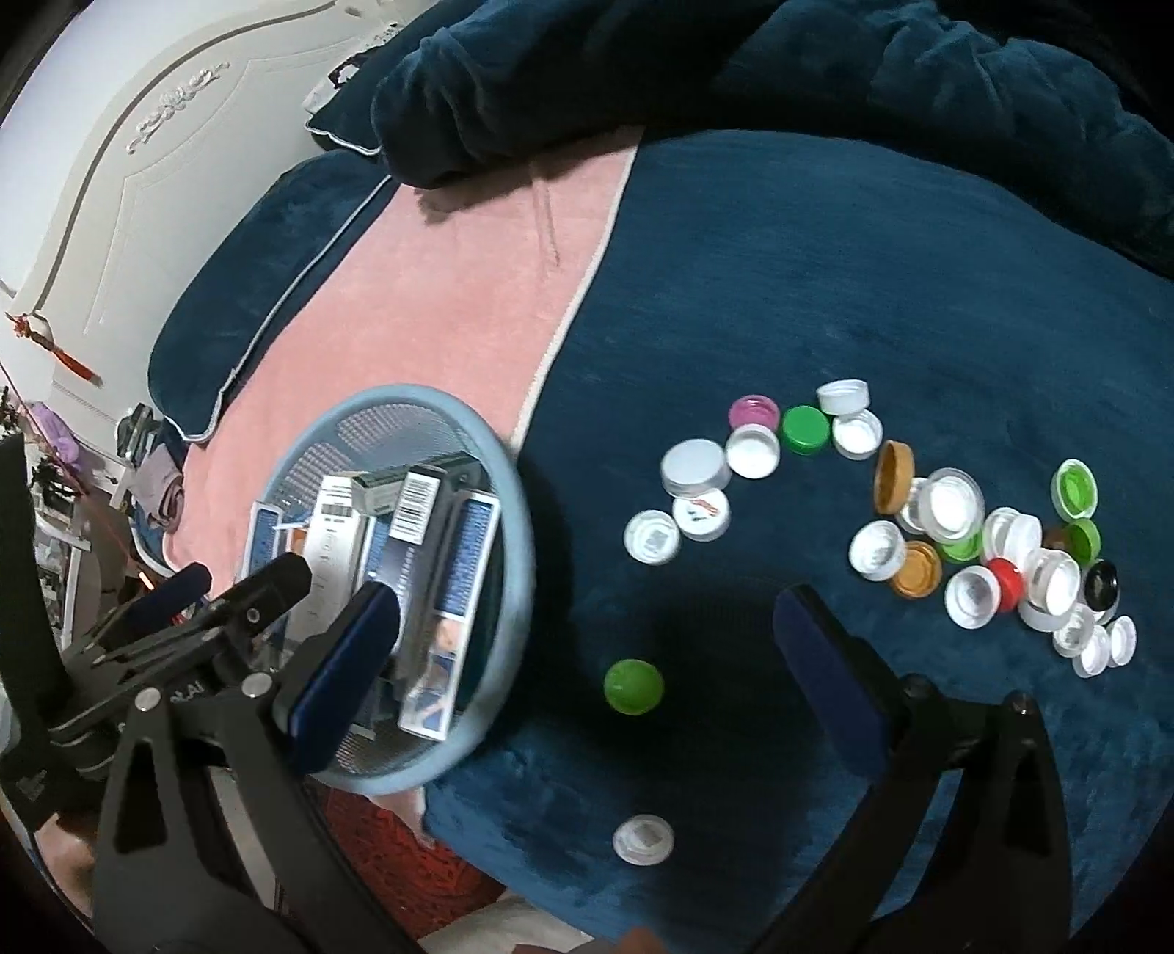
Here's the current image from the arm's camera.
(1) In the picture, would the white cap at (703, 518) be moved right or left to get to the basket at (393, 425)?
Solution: Left.
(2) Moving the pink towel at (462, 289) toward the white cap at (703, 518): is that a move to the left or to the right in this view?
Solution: Right.
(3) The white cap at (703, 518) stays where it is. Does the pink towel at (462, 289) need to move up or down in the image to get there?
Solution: Down.
